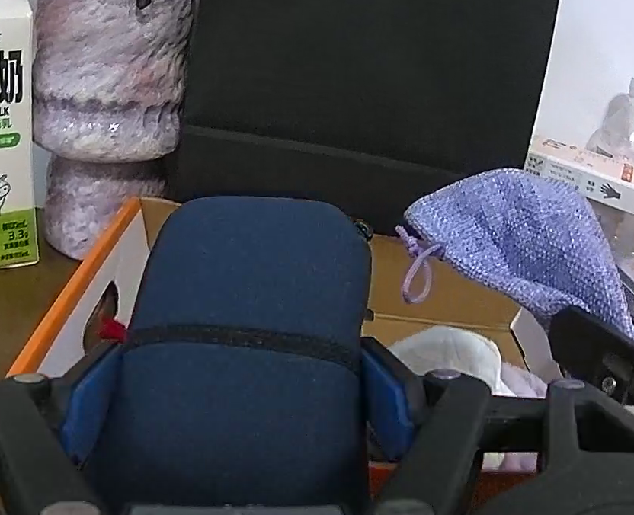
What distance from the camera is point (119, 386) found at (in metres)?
0.13

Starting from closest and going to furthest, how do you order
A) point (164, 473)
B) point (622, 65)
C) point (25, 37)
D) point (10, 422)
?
point (10, 422), point (164, 473), point (25, 37), point (622, 65)

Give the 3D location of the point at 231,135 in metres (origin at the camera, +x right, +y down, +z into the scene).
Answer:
(-0.062, -0.089, 0.403)

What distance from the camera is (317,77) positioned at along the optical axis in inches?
15.22

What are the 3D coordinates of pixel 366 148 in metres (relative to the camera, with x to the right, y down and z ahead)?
(0.037, -0.079, 0.408)

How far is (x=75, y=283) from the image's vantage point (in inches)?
11.28

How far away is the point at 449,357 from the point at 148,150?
10.18 inches

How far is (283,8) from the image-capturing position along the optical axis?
36.6 cm

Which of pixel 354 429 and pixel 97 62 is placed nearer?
pixel 354 429

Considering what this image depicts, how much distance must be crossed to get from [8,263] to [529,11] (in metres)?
0.44

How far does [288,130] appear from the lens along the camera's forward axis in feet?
1.32

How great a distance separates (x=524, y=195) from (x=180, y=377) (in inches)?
5.28

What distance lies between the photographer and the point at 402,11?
1.199 feet

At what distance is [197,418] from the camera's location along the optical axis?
0.405 ft

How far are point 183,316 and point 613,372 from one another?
0.12 m

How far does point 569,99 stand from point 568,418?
500 millimetres

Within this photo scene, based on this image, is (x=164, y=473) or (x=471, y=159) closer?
(x=164, y=473)

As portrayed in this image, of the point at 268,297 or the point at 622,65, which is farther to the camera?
the point at 622,65

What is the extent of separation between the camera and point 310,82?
1.275 ft

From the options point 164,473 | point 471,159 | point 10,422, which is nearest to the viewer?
point 10,422

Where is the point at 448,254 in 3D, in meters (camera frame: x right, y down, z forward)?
(0.046, -0.001, 0.195)

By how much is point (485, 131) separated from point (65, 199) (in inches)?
13.05

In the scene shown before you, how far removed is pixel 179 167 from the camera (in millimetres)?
410
